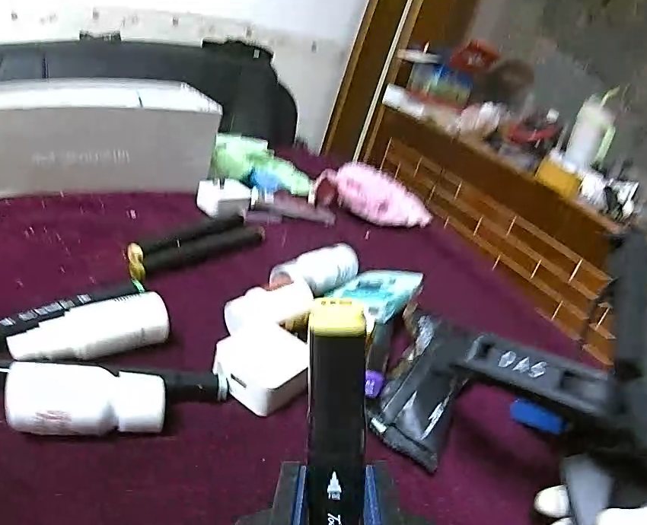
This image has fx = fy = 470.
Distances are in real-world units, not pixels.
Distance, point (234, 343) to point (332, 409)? 18.3 centimeters
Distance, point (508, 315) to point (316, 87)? 168.1 centimeters
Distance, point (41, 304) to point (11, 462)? 13.3 centimeters
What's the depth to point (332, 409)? 9.2 centimeters
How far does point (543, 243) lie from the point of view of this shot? 101.5 centimeters
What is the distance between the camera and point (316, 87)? 192.7 centimeters
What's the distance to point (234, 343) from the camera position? 26.5 centimeters
